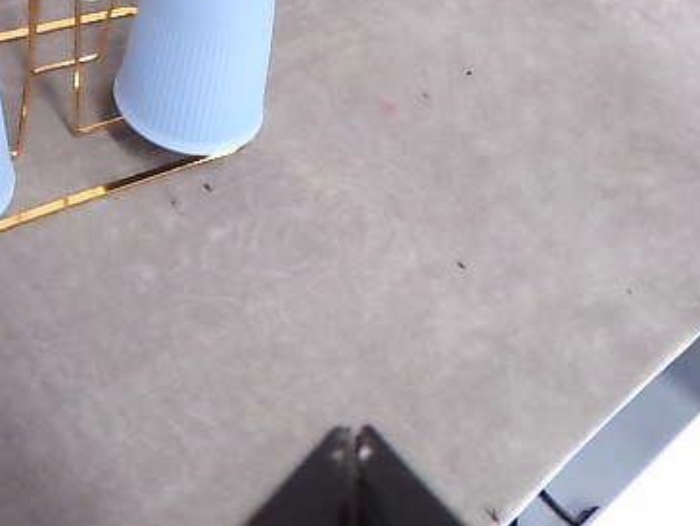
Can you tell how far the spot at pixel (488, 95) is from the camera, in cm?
around 65.4 centimetres
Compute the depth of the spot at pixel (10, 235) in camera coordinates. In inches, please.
around 18.1 inches
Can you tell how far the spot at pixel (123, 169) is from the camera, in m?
around 0.506 metres
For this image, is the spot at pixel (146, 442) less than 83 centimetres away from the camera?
yes
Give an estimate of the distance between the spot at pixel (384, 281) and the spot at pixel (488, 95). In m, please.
around 0.209 metres
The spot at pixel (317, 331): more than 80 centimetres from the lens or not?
no
